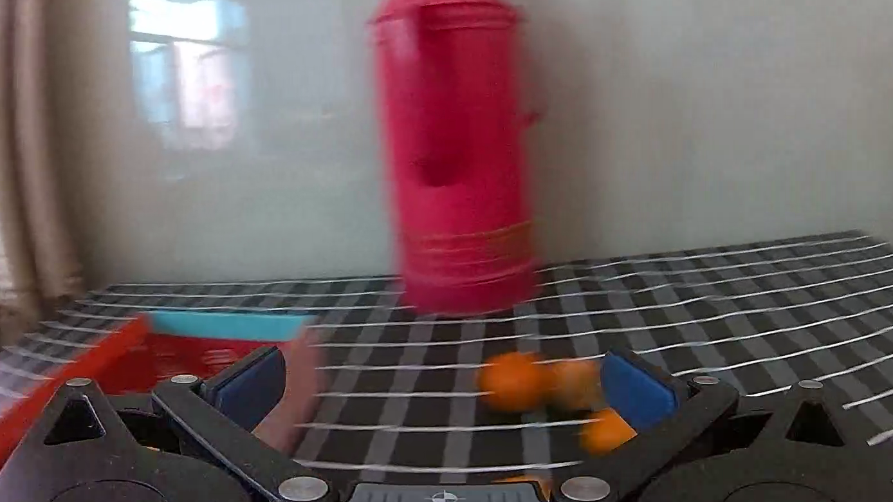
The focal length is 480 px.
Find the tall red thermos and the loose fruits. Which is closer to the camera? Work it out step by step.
Tall red thermos: pixel (459, 150), depth ~ 40.5 cm
Loose fruits: pixel (513, 382), depth ~ 28.2 cm
Compare the depths: 28.2 < 40.5
Answer: loose fruits
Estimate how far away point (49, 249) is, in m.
0.562
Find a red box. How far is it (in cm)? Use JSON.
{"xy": [137, 356], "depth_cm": 33.1}
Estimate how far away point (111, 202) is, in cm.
62.0
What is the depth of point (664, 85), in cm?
51.0
